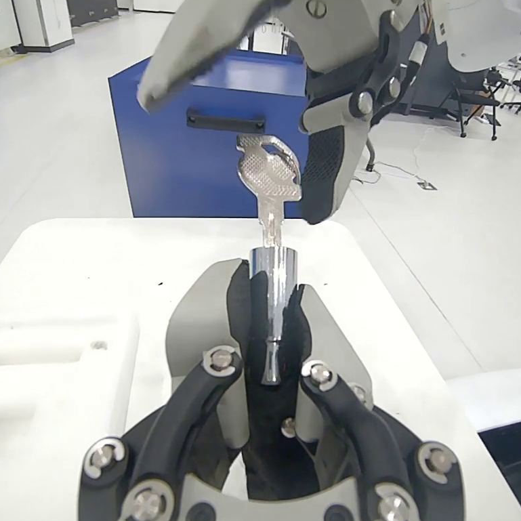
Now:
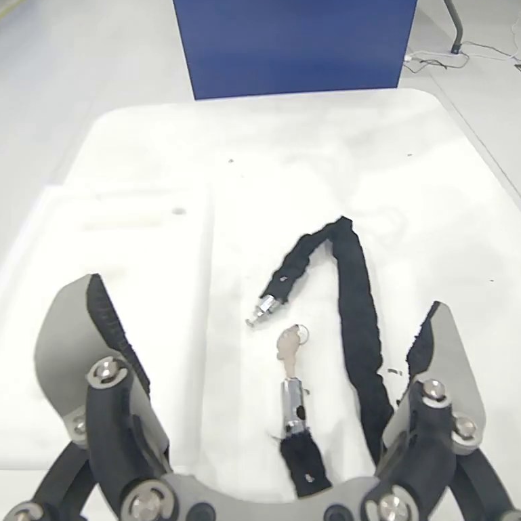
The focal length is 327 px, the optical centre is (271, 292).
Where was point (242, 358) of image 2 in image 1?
hidden
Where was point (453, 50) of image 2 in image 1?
[367, 168]
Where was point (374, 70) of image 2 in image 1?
[298, 204]
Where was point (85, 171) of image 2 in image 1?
[5, 287]
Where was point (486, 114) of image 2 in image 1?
[397, 222]
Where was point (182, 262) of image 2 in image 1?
[96, 408]
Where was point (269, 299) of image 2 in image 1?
hidden
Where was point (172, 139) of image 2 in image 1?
[103, 256]
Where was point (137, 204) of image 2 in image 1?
[55, 336]
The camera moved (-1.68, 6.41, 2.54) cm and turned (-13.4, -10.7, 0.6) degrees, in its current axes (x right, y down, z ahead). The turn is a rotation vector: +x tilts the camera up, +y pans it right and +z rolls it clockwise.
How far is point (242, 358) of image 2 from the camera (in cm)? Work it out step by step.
In image 1: hidden, so can't triangulate
Depth ≈ 29.1 cm
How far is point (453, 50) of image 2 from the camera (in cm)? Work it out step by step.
In image 1: (367, 168)
Lens distortion: too large to triangulate
Depth ≈ 205.1 cm
